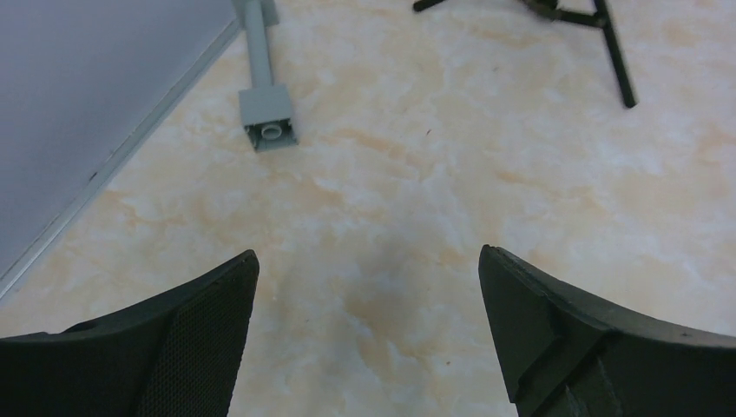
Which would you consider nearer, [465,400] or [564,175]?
[465,400]

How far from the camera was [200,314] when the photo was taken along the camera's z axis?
0.09 meters

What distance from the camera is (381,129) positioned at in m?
0.27

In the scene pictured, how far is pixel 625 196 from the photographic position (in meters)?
0.25

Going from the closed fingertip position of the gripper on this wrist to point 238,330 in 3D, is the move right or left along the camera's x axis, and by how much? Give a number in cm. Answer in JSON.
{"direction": "left", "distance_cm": 4.4}

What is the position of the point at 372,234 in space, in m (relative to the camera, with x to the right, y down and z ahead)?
(-0.001, 0.016, 0.239)

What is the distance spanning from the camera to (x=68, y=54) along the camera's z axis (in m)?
0.24

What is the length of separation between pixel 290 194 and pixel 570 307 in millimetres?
193

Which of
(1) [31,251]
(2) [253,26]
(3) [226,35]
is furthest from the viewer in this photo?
(3) [226,35]

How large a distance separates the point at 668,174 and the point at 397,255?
0.20m

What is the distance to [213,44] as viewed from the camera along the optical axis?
1.018 feet

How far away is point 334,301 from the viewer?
8.69 inches

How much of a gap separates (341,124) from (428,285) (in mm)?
130

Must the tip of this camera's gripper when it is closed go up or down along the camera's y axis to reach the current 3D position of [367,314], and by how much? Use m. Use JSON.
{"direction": "down", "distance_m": 0.042}

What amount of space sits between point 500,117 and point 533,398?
218mm

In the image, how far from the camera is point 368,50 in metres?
0.30

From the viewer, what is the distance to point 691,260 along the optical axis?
23.1 cm

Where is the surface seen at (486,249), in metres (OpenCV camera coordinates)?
(0.044, 0.016, 0.149)

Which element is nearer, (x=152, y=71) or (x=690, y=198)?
(x=690, y=198)

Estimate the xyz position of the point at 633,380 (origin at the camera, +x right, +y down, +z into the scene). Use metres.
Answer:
(0.044, 0.029, 0.063)

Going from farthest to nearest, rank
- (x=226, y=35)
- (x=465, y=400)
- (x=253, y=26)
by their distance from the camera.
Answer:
(x=226, y=35) > (x=253, y=26) > (x=465, y=400)

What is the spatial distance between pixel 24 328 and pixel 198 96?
0.18m

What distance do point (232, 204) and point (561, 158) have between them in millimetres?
228

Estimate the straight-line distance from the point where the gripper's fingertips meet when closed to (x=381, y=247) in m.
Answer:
0.09

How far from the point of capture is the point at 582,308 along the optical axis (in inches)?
3.65

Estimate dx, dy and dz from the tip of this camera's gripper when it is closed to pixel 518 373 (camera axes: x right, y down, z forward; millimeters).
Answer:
(42, 29, -40)

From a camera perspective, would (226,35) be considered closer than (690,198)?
No
